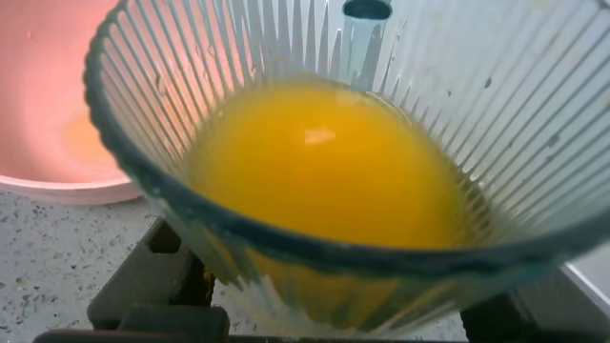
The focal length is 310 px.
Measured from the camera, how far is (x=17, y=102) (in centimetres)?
18.2

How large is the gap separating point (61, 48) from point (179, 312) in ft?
0.71

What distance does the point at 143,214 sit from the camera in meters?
0.20

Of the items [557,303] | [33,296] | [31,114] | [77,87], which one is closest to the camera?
[557,303]

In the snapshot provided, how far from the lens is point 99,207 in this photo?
0.19m

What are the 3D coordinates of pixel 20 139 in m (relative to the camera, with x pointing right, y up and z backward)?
(-0.166, 0.021, -0.180)

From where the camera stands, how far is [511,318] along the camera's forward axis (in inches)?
2.53

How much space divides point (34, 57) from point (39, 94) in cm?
2.2

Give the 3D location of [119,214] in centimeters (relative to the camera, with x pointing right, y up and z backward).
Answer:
(-11.6, -2.5, -19.5)

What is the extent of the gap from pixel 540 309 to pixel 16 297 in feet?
0.72

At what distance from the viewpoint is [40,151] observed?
7.46 inches

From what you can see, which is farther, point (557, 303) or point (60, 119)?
point (60, 119)

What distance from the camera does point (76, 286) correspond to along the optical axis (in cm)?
16.9

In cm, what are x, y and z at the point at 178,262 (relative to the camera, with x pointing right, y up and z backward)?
(-3.0, -2.1, -7.4)

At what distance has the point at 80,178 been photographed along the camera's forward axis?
19.3 cm

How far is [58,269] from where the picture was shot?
17.0 cm

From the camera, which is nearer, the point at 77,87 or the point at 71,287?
the point at 71,287

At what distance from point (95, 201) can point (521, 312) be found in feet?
0.57

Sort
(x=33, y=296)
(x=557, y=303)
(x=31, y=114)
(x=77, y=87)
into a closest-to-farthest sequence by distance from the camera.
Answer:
(x=557, y=303)
(x=33, y=296)
(x=31, y=114)
(x=77, y=87)

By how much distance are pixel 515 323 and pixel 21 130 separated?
0.25 metres

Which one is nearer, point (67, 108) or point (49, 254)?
point (49, 254)

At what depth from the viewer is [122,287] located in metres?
0.07
